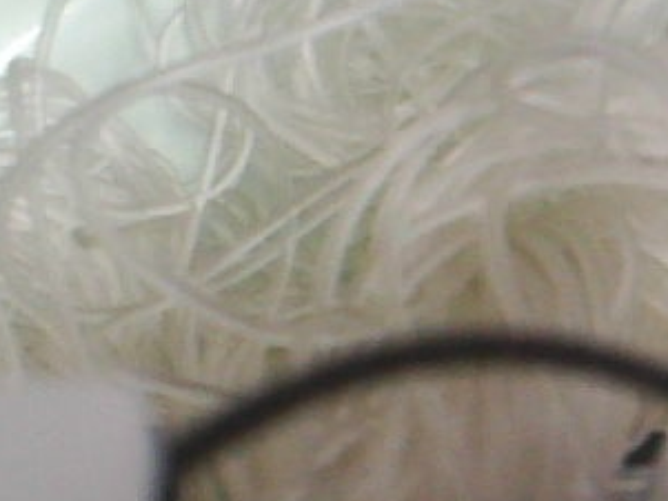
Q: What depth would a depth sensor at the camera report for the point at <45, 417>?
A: The camera is 8.4 centimetres from the point at <45, 417>.
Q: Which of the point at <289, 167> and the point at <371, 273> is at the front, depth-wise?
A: Should be the point at <371, 273>.
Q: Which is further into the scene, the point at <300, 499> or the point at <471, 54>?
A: The point at <471, 54> is the more distant one.
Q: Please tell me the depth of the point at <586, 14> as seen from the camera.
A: The point at <586, 14> sits about 15.3 centimetres away.
